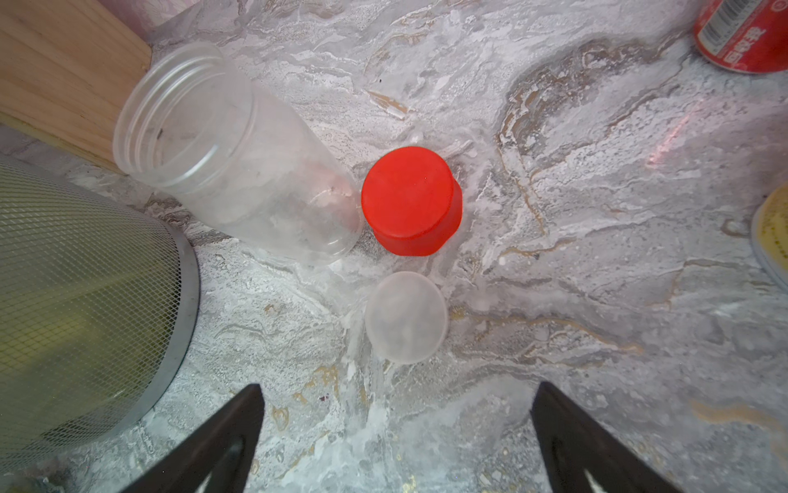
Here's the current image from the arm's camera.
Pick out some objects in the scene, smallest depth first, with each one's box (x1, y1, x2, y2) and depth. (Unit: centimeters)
red plastic cap: [361, 147, 463, 256]; 18.3 cm
translucent plastic cap: [365, 272, 449, 364]; 19.2 cm

